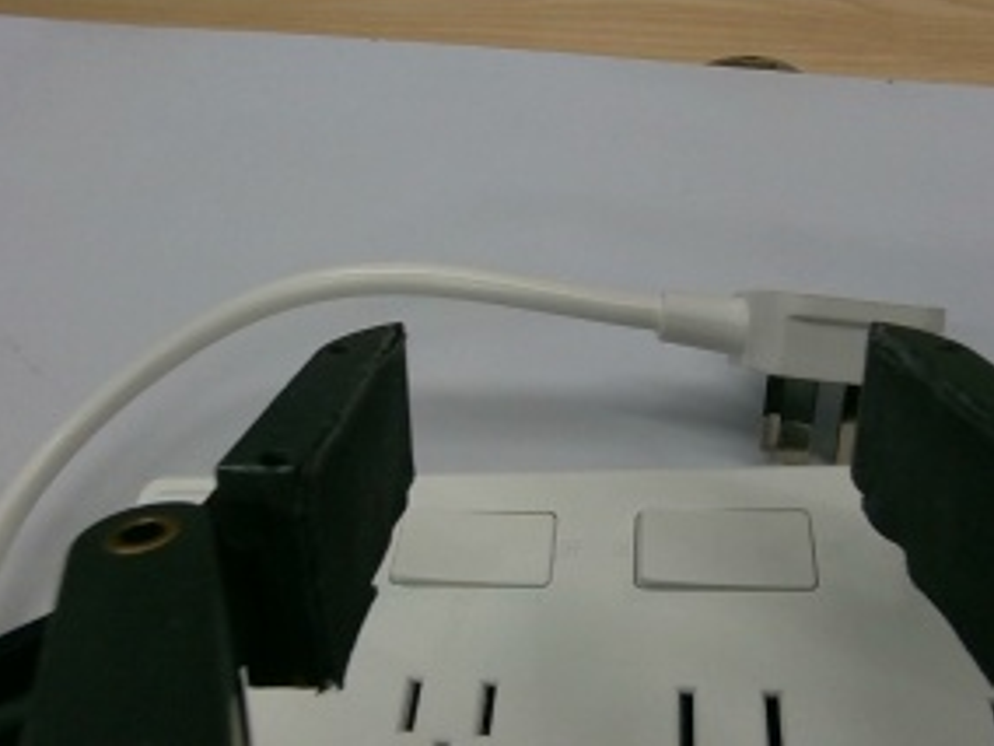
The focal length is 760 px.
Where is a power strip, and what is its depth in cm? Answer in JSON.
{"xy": [603, 614], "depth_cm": 12.5}
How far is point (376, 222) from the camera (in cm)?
24.1
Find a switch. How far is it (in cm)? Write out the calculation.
Location: (708, 548)
Edges: (638, 549), (813, 549)
Apparent size = 813 - 638 = 175 px
True size ≈ 2.9 cm
Distance from the camera = focal length · true size / apparent size = 760 · 2.9 / 175 = 12.6 cm
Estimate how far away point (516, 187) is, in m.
0.239
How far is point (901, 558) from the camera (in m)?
0.122
